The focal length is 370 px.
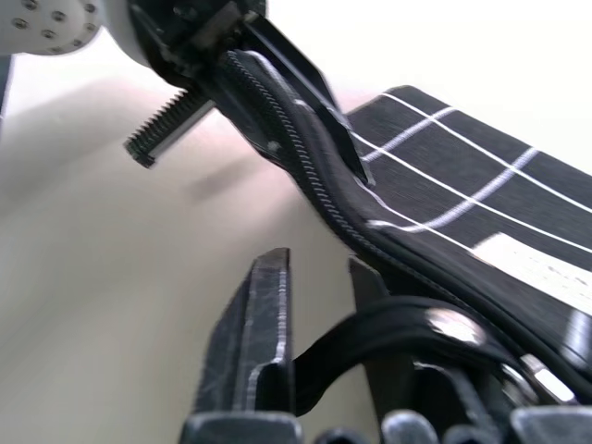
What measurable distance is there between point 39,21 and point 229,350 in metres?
0.192

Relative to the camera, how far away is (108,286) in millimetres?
161

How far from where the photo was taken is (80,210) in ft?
0.614

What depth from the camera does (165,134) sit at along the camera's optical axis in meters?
0.149

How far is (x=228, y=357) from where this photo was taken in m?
0.060

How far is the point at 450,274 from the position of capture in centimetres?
7.4

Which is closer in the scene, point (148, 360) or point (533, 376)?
point (533, 376)

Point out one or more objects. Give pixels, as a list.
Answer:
- black pull strap (407, 324)

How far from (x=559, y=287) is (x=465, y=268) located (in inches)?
1.47

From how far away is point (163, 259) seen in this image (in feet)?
0.530

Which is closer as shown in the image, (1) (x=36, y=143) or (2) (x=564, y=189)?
(2) (x=564, y=189)

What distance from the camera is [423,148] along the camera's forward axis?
0.140 metres

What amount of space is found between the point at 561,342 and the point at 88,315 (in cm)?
16.5

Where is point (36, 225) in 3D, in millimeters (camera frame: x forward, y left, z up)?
(188, 133, -2)

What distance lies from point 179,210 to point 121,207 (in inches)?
1.33

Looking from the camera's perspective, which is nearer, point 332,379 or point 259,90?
point 332,379

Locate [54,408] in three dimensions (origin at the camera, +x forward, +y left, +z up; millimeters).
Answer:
(139, 91, -72)

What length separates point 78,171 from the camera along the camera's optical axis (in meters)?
0.202
